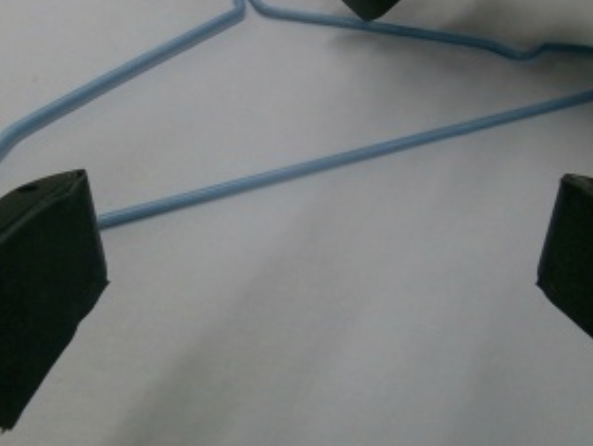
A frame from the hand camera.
**Need the farther of pixel [574, 374] and pixel [110, 110] from the camera.**
pixel [110, 110]

**Depth estimate for pixel [159, 123], please. [mm] Leave out the unit.**
196

**What's the z-distance of pixel [270, 266] from the camera? [mm] Leave out the unit.**
170

